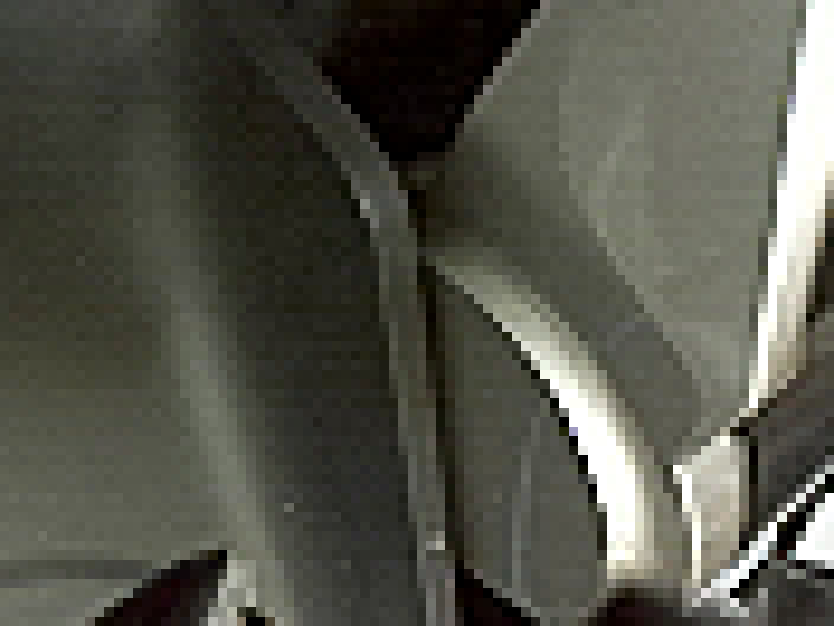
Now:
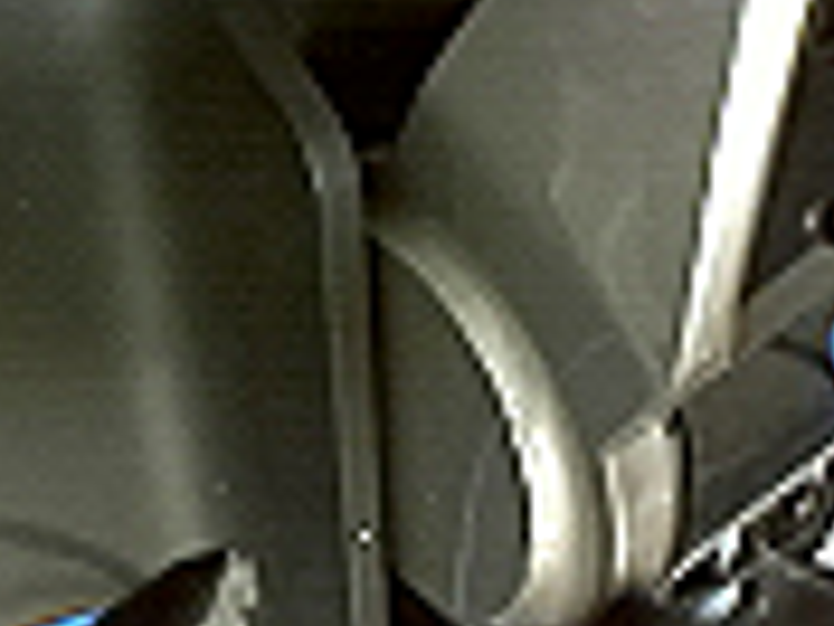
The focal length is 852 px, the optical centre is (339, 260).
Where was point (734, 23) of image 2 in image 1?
[791, 64]
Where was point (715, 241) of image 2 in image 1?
[781, 273]
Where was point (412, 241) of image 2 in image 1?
[466, 267]
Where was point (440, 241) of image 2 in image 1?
[494, 264]
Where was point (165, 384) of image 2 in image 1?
[227, 412]
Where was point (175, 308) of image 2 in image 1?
[231, 341]
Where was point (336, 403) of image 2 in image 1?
[399, 423]
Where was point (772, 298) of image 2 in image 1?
out of view
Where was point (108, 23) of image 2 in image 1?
[142, 71]
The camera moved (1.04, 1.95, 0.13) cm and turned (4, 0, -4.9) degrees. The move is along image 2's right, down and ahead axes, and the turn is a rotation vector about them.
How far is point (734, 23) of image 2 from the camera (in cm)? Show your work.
In image 1: (791, 64)
Lens distortion: small
With the camera's turn undone = (791, 64) rotated by (-4, 0, 4.9) degrees = (798, 164)
Parallax in y = 164 - 23 = 141 px
Pixels from centre = 164 - 260 = -96 px
Depth = (focal length × move down - pixels from centre × move ahead) / parallax = (852 × 1.95 - (-96) × 0.13) / 141 = (1661.4 - (-12.48)) / 141 = 1673.88 / 141 = 11.9 cm
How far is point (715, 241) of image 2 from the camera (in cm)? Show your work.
In image 1: (781, 273)
Lens distortion: small
With the camera's turn undone = (781, 273) rotated by (-4, 0, 4.9) degrees = (778, 371)
Parallax in y = 371 - 241 = 130 px
Pixels from centre = 371 - 260 = 111 px
Depth = (focal length × move down - pixels from centre × move ahead) / parallax = (852 × 1.95 - 111 × 0.13) / 130 = (1661.4 - 14.43) / 130 = 1646.97 / 130 = 12.7 cm
